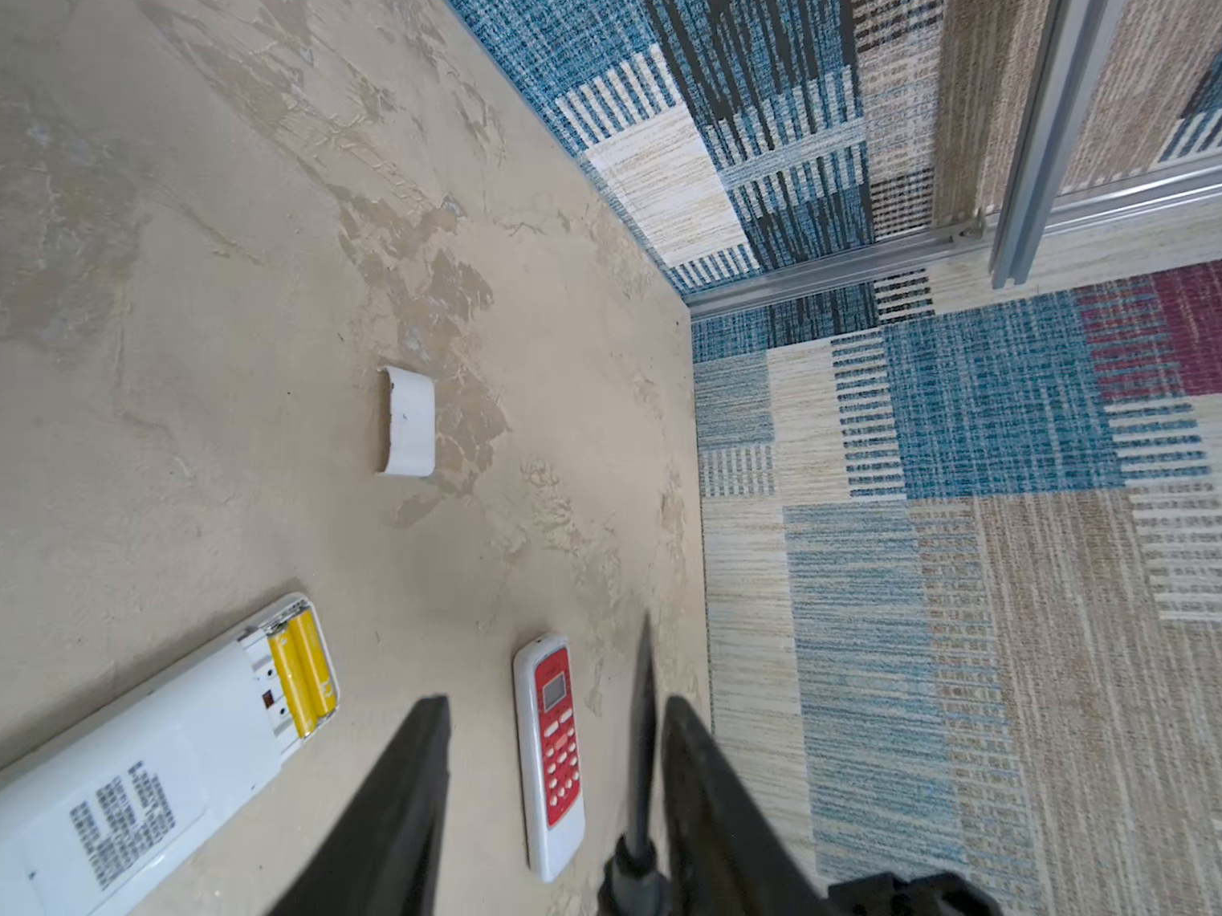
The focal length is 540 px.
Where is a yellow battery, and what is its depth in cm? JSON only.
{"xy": [302, 626], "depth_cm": 22.4}
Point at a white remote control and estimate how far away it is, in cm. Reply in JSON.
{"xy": [543, 673], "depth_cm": 35.5}
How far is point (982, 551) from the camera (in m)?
0.609
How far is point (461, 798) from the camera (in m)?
0.303
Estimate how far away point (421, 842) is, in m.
0.073
